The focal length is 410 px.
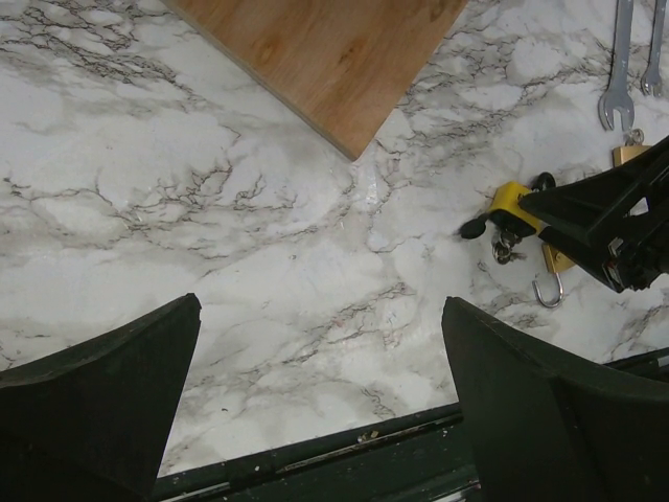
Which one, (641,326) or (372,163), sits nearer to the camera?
(372,163)

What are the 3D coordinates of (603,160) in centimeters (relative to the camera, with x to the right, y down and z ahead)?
(30.0, -10.7, 45.6)

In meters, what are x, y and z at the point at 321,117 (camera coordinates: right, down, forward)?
(-0.013, -0.112, 0.331)

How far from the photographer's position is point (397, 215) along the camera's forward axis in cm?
36.7

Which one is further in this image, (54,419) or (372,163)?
(372,163)

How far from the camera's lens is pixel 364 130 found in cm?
34.4

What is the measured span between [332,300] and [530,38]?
13.65 inches

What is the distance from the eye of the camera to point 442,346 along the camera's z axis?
0.378 metres

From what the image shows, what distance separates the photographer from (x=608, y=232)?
299 mm

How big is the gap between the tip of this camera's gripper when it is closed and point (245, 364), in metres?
0.193

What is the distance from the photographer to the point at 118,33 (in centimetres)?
29.6

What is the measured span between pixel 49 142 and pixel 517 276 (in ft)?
1.358

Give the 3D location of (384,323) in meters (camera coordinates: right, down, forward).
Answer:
(0.041, 0.059, 0.359)

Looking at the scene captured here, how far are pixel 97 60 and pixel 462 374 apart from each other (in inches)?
12.60

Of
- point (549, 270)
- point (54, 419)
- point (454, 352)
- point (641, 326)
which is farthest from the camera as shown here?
point (641, 326)

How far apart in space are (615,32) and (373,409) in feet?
1.636

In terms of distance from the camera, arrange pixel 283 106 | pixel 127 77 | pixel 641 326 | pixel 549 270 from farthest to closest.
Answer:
pixel 641 326
pixel 549 270
pixel 283 106
pixel 127 77

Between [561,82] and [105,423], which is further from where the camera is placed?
[561,82]

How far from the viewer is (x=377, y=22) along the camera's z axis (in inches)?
13.84

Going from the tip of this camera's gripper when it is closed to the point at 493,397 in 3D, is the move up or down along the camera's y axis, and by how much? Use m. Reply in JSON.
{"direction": "down", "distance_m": 0.017}

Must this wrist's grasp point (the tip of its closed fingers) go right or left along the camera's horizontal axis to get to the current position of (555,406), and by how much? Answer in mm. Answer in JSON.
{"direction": "right", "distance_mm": 46}

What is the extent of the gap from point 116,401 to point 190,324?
0.160ft

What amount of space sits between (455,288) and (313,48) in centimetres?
24.4

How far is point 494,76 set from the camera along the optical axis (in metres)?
0.408

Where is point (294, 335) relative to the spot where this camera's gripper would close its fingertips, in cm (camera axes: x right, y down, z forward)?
(-2.9, 4.5, 18.3)

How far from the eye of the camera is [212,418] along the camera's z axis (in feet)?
1.015

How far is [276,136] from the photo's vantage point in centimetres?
33.2
